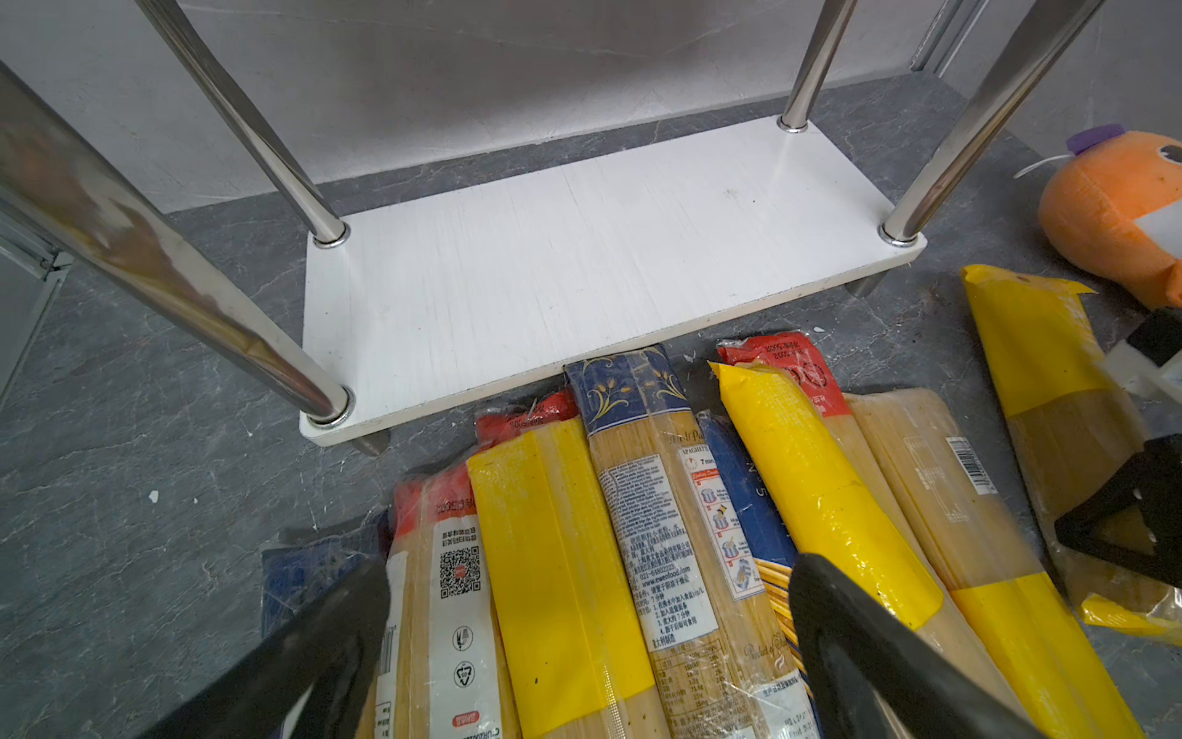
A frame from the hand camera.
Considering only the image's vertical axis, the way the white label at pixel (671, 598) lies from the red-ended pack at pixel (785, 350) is down.
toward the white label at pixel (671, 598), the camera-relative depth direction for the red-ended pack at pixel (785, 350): closer
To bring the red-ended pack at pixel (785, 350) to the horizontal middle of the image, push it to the left.
